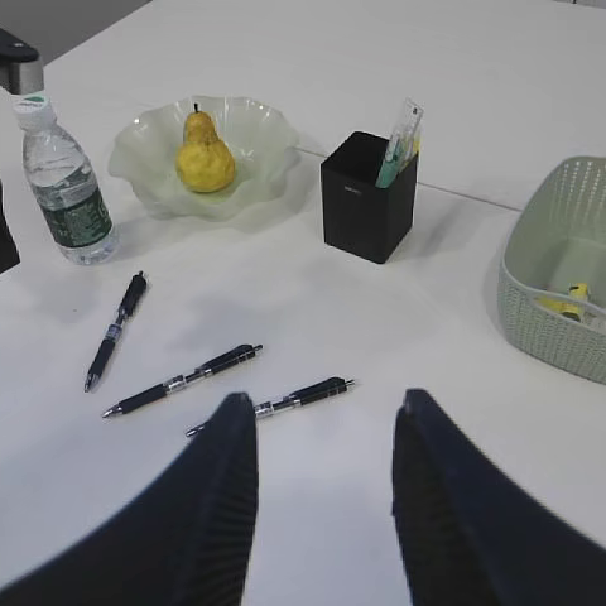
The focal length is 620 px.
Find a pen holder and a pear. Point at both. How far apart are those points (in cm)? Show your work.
Pen holder: pixel (368, 217), depth ≈ 61.1 cm
Pear: pixel (205, 163), depth ≈ 70.5 cm
Difference across the image ≈ 19.2 cm
Depth difference = 70.5 - 61.1 = 9.4 cm
Straight-line distance = √(difference across the image² + depth difference²) = √(19.2² + 9.4²) = 21.4 cm
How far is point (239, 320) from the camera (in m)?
0.604
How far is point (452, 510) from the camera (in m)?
0.078
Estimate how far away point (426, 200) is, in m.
0.722
